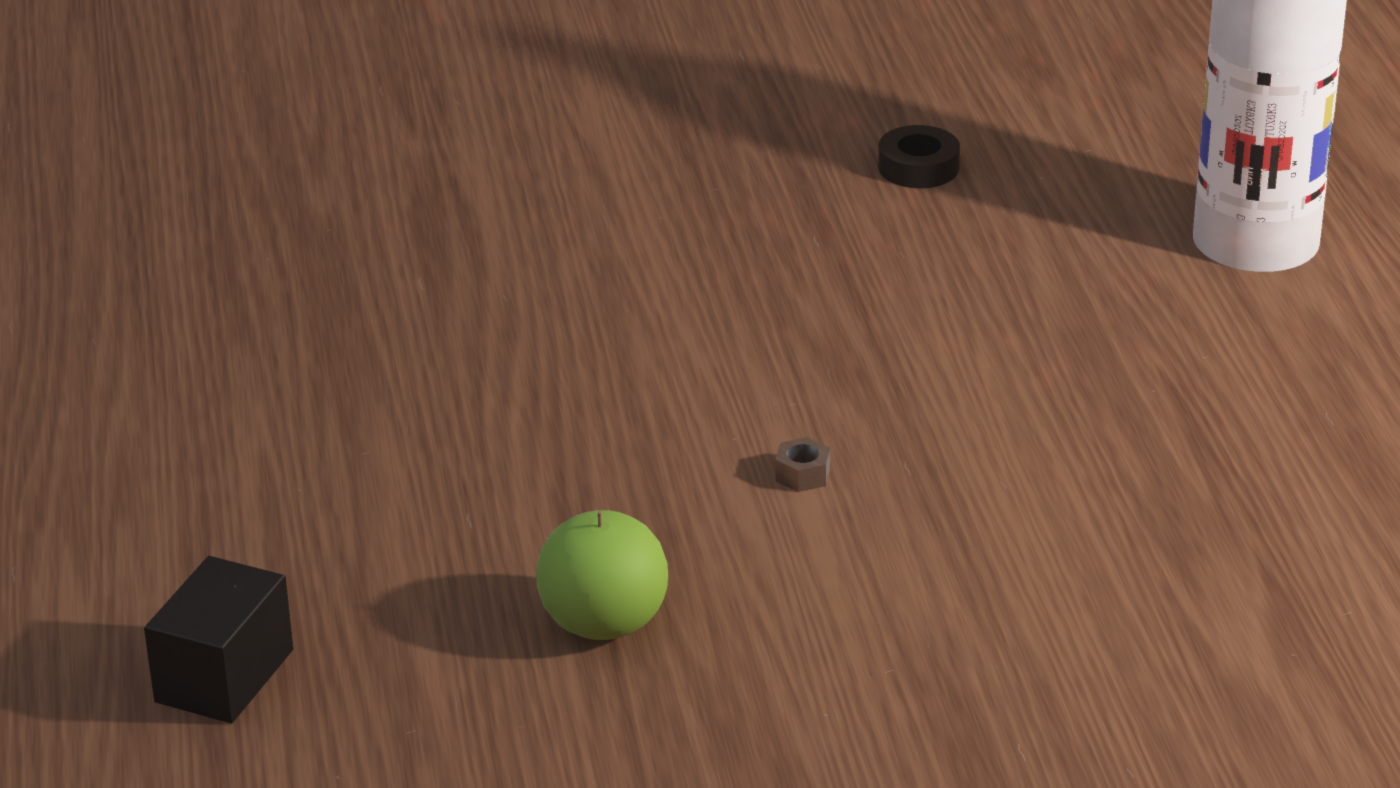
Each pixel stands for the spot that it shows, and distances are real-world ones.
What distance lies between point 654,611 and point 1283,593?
37.9cm

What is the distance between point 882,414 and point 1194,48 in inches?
21.96

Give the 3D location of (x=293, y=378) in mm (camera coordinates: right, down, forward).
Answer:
(-269, -10, 2150)

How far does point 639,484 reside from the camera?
6.711 feet

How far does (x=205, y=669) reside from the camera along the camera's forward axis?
6.040 feet

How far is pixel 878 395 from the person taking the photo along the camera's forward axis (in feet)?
6.967

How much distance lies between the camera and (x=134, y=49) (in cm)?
253.2

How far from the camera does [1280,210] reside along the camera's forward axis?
2.214 m

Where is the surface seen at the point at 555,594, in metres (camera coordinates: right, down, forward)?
(-0.084, 0.116, 1.884)

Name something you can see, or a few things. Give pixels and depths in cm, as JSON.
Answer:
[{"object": "box", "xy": [219, 639], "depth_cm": 183.1}]

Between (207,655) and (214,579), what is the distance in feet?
0.195

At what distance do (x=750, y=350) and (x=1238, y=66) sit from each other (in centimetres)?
37.6

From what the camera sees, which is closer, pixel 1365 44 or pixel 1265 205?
pixel 1265 205

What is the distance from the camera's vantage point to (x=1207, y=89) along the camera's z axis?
2.205m

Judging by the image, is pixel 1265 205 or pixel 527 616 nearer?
pixel 527 616

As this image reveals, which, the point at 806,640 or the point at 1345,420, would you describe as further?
the point at 1345,420

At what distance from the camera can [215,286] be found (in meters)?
2.245

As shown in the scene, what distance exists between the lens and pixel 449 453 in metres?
2.076
